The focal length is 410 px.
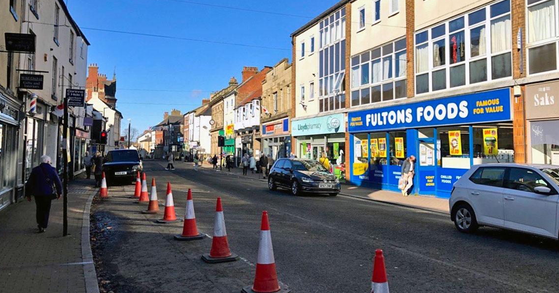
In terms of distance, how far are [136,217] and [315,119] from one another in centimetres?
1717

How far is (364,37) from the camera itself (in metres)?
21.8

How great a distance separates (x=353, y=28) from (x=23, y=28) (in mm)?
15990

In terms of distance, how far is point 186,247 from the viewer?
728 centimetres

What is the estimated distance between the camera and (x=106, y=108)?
2328 inches

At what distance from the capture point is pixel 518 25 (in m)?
13.5

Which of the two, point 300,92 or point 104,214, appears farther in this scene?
point 300,92

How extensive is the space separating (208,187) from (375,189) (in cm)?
814

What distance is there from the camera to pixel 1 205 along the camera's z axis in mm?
10686

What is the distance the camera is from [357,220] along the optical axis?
10.3m

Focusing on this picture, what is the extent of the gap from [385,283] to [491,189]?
19.8 feet

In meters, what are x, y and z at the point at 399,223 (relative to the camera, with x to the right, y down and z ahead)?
(2.92, 1.88, 9.96)

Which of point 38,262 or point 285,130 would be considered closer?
point 38,262

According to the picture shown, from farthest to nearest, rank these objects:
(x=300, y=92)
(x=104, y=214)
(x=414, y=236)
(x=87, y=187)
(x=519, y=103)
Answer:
(x=300, y=92) > (x=87, y=187) > (x=519, y=103) > (x=104, y=214) > (x=414, y=236)

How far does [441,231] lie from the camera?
904 centimetres

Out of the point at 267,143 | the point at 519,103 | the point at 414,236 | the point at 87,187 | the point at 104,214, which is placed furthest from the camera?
the point at 267,143

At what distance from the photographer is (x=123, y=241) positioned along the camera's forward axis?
26.1 ft

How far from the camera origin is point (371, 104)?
20982mm

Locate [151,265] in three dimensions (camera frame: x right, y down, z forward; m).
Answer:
(-1.96, 1.81, 6.20)

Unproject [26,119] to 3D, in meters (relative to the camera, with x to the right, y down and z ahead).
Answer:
(-8.60, -0.91, 13.79)

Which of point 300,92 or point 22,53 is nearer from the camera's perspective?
point 22,53

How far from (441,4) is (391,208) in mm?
9020

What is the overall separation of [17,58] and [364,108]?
1545cm
